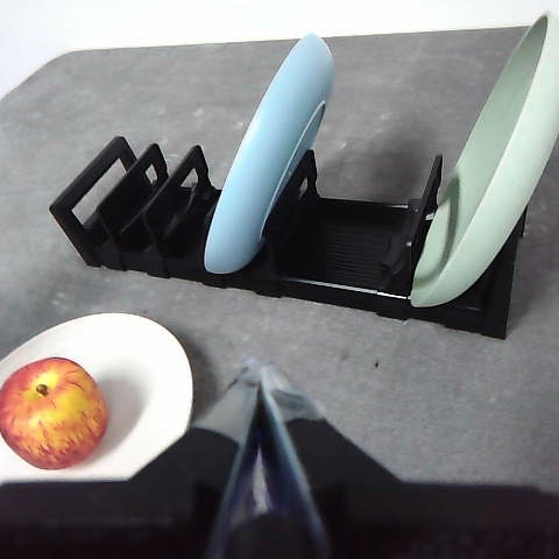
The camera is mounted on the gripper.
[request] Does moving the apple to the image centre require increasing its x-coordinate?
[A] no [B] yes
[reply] [B]
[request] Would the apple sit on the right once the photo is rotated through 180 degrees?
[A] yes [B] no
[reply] [A]
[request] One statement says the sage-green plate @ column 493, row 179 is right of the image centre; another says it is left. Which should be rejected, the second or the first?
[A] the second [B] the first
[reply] [A]
